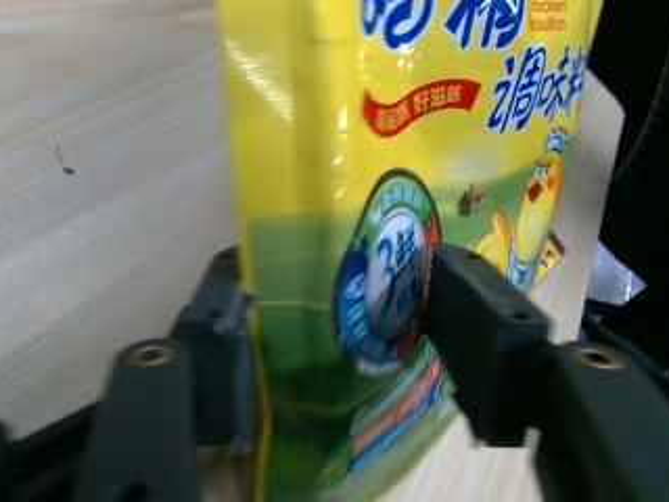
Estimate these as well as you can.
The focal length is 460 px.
- Which is closest to the camera between pixel (555, 400) and pixel (486, 116)?
= pixel (555, 400)
- Range to pixel (304, 168)? (Unit: centimeters)
= 6.9
- Tell which is farther away: pixel (162, 258) or pixel (323, 358).
= pixel (162, 258)
- If I'm looking through this camera, how far away is the pouch located at (364, 157)? (Unit: centimeters)
= 8.9
